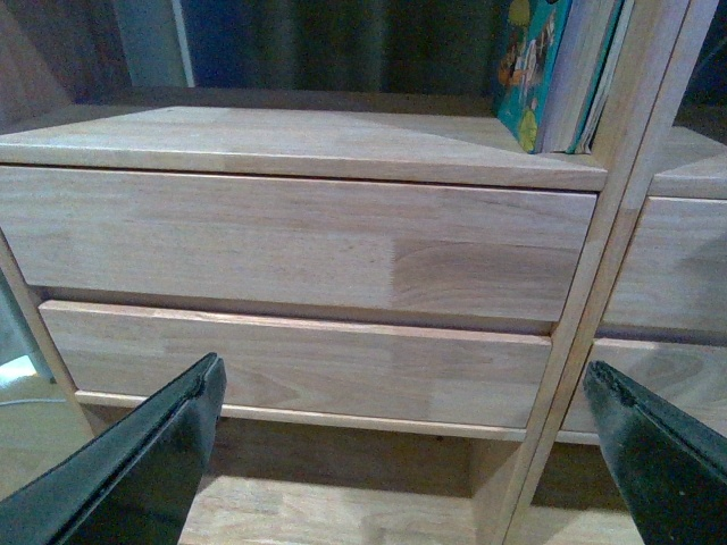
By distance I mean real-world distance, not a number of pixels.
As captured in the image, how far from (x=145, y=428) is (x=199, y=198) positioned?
1.190ft

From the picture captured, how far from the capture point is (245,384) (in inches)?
20.77

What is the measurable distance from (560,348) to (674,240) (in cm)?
14.4

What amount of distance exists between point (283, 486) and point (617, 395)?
826 millimetres

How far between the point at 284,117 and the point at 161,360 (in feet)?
1.02

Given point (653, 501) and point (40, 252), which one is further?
point (40, 252)

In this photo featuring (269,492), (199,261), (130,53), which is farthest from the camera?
(269,492)

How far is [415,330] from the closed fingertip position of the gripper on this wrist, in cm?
37.2

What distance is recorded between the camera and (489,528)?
0.69 metres

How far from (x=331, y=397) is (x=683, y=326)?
1.213ft

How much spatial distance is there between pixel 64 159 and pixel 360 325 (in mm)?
316

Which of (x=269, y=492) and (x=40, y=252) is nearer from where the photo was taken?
(x=40, y=252)

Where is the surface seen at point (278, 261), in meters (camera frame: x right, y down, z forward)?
(-0.080, -0.016, 0.433)

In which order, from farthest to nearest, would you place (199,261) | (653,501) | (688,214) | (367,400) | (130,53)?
(130,53), (367,400), (199,261), (688,214), (653,501)

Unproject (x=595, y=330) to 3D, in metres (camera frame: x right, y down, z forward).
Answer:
(0.230, 0.052, 0.446)

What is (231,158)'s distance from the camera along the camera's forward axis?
1.262 feet

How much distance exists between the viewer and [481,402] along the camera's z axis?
50.9 cm

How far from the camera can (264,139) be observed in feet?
1.38

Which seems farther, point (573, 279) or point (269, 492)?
point (269, 492)

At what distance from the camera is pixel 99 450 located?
0.225ft

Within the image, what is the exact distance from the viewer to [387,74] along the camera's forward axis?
2.310 feet

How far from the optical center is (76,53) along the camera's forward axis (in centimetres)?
54.7

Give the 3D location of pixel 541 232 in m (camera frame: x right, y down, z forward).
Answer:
(0.154, -0.040, 0.390)

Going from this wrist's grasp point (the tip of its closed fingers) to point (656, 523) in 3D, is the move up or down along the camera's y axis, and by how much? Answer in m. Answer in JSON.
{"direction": "down", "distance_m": 0.023}

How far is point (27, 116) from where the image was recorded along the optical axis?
0.48 metres

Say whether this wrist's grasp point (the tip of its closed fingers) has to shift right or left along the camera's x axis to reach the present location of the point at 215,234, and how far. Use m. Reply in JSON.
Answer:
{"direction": "left", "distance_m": 0.147}

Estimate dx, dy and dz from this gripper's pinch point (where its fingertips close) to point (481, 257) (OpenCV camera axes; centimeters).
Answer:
(9.7, -4.1, 30.7)
